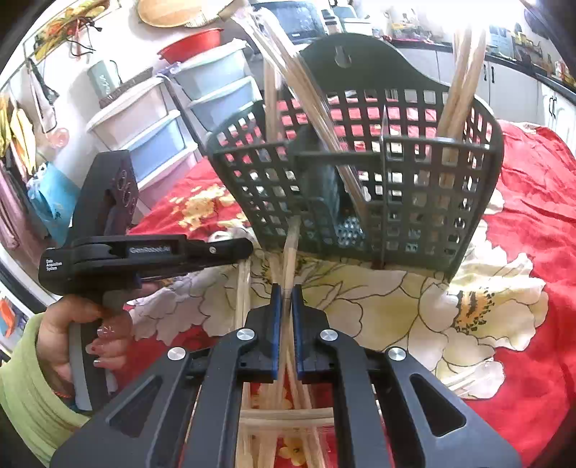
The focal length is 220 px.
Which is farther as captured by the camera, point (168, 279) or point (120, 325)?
point (168, 279)

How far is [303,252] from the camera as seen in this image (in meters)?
0.184

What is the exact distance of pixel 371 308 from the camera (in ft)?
0.434

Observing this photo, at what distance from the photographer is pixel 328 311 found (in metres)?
0.142

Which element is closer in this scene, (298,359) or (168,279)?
(298,359)

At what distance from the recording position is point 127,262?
0.110 m

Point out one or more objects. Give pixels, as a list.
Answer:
- red basin (191,45)

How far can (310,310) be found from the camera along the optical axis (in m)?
0.094

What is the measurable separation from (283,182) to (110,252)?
0.394 ft

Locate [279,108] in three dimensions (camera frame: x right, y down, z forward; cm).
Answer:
(-0.5, -10.6, 16.2)

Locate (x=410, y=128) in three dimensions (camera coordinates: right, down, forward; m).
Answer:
(0.097, -0.084, 0.136)

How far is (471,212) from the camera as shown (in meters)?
0.090

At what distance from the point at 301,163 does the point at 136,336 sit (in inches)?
9.05

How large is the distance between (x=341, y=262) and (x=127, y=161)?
0.194 meters

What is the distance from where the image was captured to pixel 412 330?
0.378ft

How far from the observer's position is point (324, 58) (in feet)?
0.391

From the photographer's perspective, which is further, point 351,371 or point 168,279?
point 168,279
